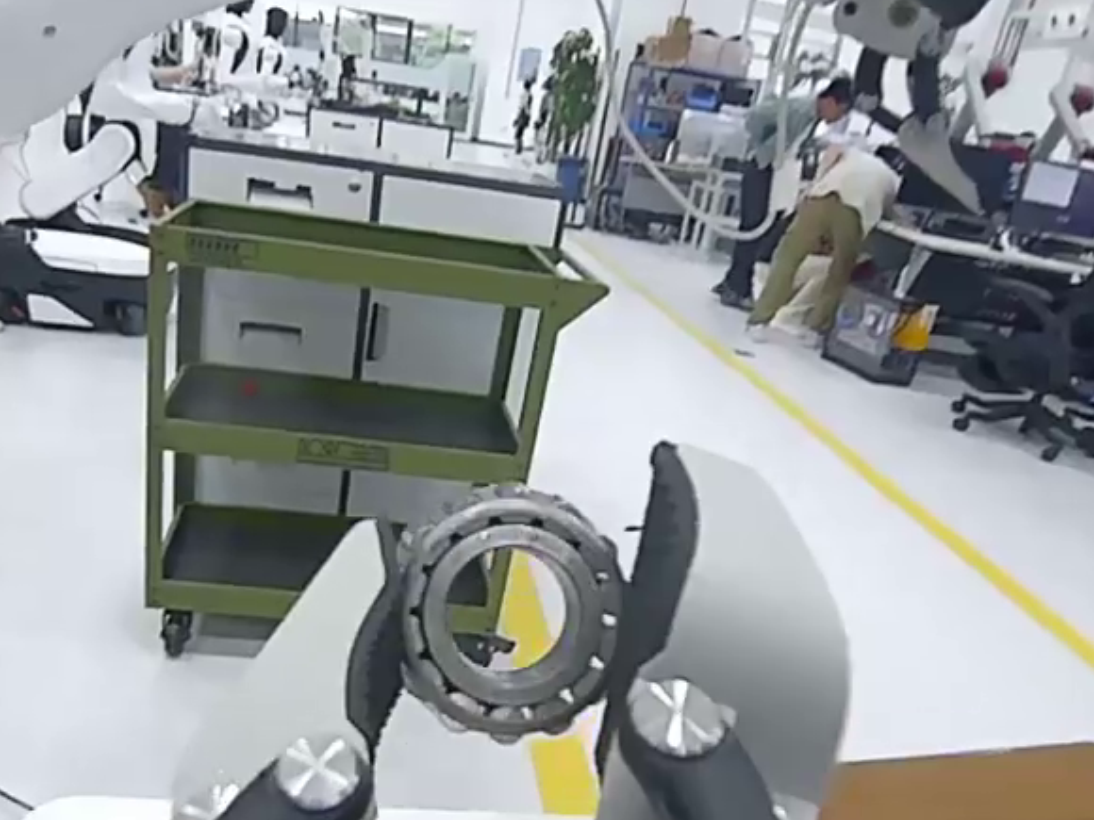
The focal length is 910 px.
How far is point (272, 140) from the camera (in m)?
1.62
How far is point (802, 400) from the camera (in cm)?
363.2
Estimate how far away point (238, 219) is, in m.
1.53
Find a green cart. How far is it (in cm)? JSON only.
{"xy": [385, 364], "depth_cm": 171.9}
